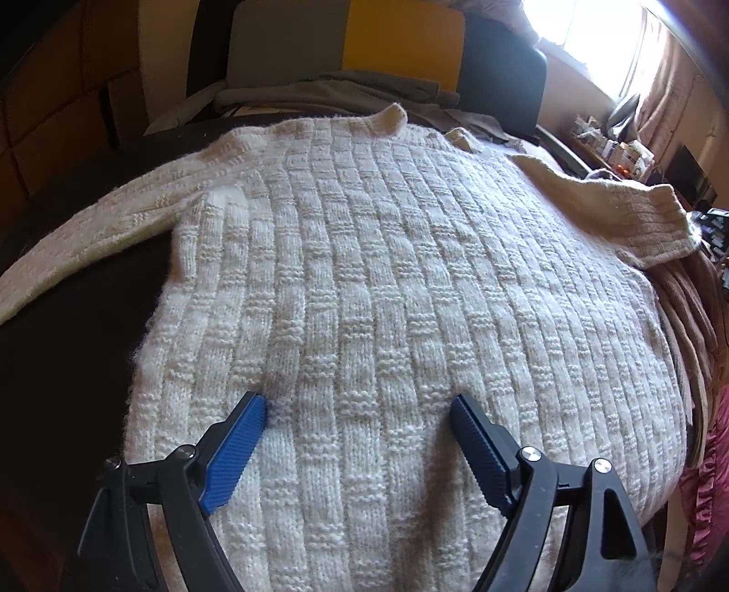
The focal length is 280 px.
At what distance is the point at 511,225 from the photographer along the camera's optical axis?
197 millimetres

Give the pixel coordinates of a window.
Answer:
[592,27]

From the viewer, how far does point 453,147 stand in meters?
0.276

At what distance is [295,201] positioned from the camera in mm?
181

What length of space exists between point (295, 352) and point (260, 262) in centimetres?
5.9

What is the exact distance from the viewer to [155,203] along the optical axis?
0.184 meters

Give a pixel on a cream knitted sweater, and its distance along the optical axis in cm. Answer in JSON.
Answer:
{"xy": [388, 273], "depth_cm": 15.0}

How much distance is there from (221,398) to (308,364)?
43mm

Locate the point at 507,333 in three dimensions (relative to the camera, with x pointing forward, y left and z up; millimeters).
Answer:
(137, -80, -10)

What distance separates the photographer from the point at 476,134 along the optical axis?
1.959ft

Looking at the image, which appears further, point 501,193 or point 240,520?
point 501,193

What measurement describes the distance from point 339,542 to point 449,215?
8.13 inches

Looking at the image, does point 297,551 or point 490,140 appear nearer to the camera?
point 297,551

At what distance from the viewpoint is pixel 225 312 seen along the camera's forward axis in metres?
0.130

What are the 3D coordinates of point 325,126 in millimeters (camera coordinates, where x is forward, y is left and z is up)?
(250, 37, 202)

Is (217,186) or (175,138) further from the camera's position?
(175,138)

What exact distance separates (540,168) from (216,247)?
364 mm

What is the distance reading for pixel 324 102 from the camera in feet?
1.819

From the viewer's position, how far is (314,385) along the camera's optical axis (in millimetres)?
117
